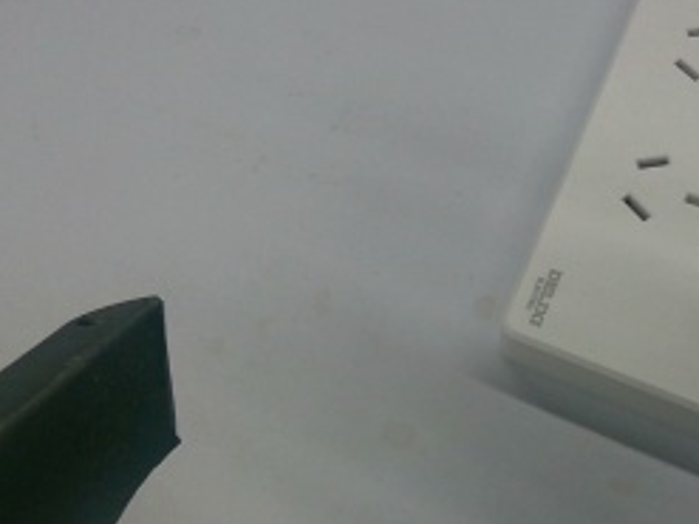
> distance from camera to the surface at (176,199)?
Estimated at 0.210 m.
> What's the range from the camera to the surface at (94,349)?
0.076 m, roughly.
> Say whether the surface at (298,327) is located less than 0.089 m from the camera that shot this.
nope
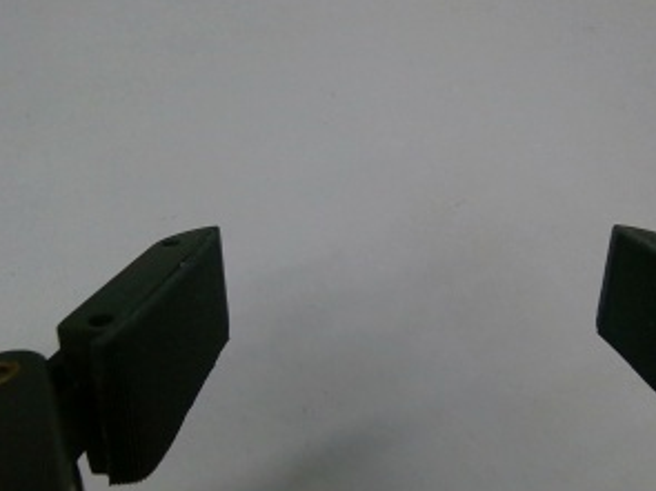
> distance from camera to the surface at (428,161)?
Estimated at 0.198 m.
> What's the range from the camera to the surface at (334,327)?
0.157 m, roughly.
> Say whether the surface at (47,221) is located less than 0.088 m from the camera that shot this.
nope
